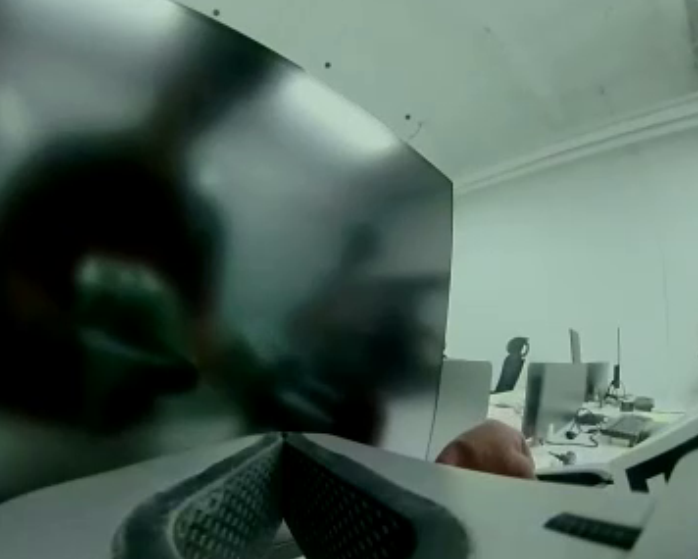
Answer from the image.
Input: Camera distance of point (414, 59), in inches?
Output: Looks like 92.9in.
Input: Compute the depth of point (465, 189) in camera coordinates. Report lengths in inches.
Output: Roughly 134.1in.
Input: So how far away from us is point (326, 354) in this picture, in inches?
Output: It's roughly 8.1in from the lens.
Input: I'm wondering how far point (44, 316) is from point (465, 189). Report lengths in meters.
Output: Roughly 3.795m.
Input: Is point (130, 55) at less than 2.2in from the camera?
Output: no
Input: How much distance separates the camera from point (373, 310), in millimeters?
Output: About 242mm.
